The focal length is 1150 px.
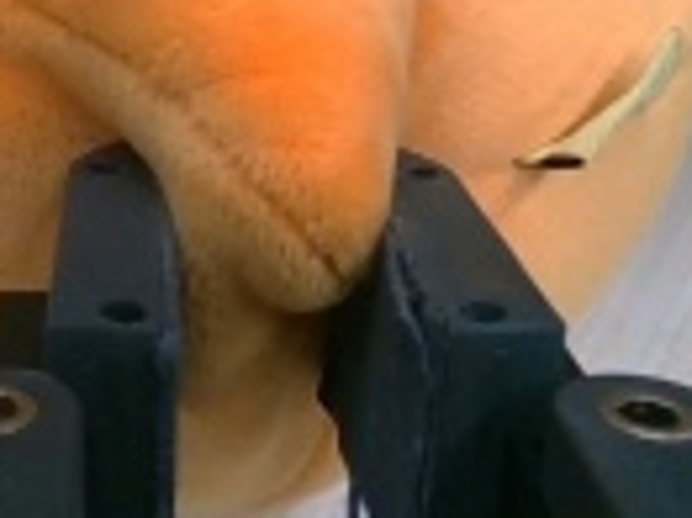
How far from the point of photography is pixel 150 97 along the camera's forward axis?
9.4cm

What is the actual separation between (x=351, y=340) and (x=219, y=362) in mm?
12

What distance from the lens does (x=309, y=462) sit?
0.120m

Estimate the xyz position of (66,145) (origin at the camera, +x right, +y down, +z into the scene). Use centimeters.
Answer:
(-2.6, -1.1, 10.4)

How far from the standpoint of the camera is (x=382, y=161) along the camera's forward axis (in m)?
0.094

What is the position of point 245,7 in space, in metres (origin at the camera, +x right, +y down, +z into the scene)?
(-0.008, -0.020, 0.092)

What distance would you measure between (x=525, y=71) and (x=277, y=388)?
0.040 metres

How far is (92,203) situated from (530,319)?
0.035 m

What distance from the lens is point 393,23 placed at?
97mm

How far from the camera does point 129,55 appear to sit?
0.309 feet

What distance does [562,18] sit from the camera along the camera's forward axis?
119 mm

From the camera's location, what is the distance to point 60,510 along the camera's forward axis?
6.3 centimetres

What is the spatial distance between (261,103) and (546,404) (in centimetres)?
3.1

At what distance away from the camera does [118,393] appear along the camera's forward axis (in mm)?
78

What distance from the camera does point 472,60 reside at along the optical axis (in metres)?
0.111

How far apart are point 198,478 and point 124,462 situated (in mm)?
35

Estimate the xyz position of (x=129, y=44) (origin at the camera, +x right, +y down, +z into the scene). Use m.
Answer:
(-0.018, -0.018, 0.094)
